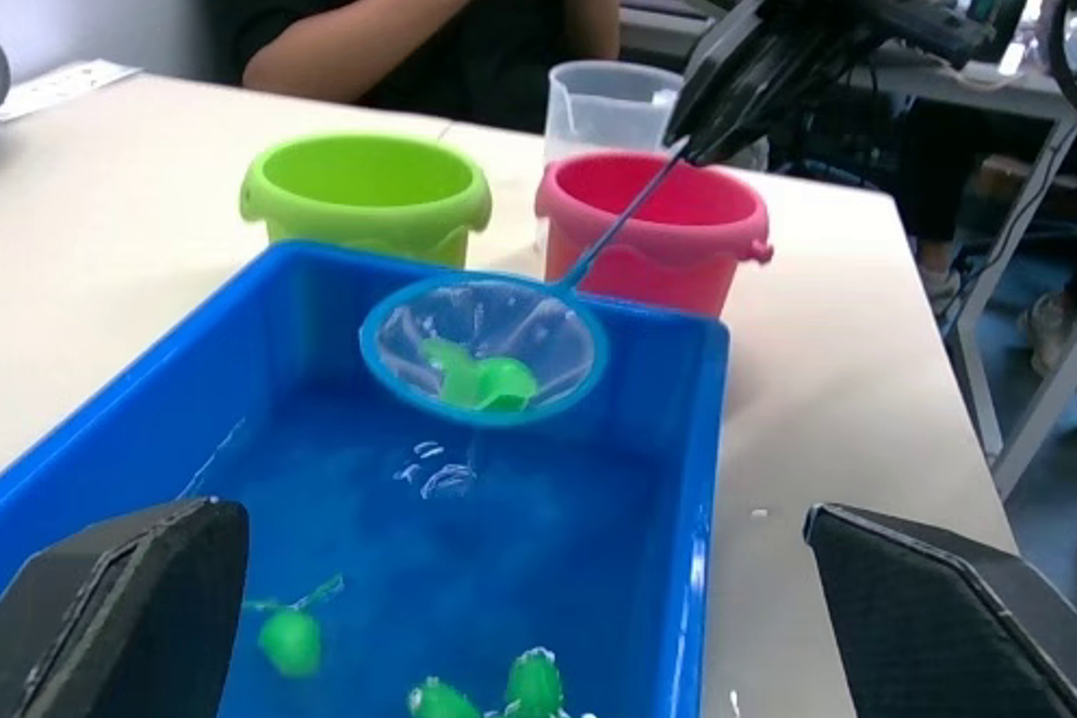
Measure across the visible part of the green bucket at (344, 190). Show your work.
True size ≈ 11.6 cm
Edges: (245, 177), (490, 210)
Size in pixels = √((490 - 245)² + (210 - 177)²) = 247 px
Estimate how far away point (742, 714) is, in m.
0.288
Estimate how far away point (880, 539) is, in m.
0.087
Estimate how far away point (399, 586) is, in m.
0.306
